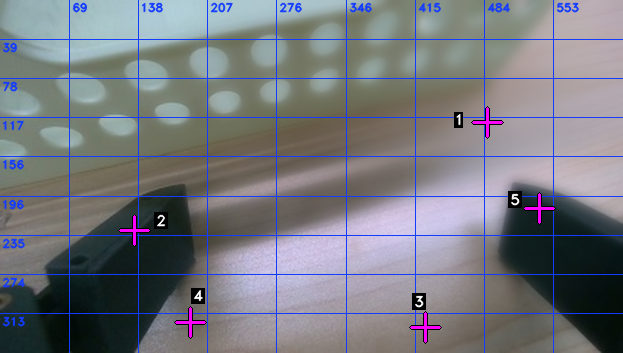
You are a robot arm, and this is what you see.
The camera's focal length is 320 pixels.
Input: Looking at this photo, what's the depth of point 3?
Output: 3.7 in.
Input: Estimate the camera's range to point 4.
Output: 3.8 in.
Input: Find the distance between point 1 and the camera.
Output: 4.9 in.
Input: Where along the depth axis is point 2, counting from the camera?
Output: 2.5 in.
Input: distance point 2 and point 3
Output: 3.3 in.
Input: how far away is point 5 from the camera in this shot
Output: 3.0 in.
